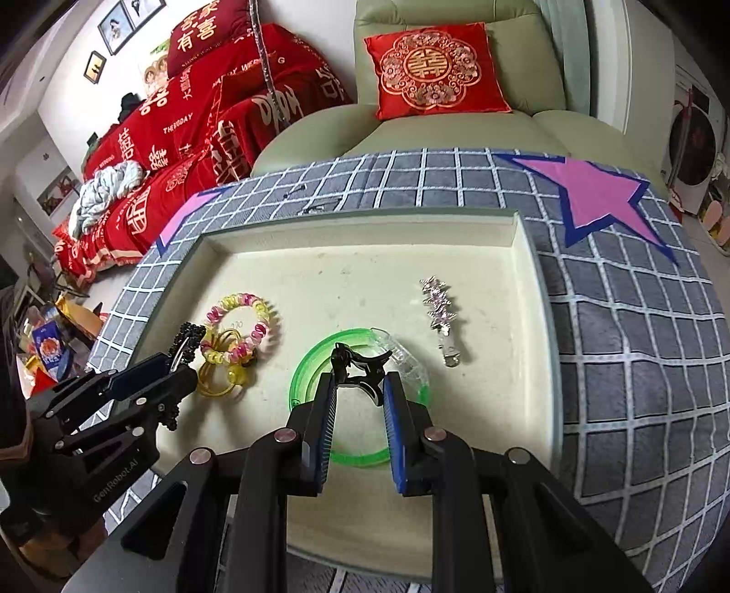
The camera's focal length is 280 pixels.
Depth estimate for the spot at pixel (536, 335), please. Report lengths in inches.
about 5.1in
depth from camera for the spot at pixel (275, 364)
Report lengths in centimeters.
about 17.9cm
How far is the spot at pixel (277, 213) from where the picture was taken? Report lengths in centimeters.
about 28.9cm
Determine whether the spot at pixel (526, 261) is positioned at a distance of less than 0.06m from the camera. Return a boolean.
false
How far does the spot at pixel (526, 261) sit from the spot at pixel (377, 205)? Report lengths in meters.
about 0.148m
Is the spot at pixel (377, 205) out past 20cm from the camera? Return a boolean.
true
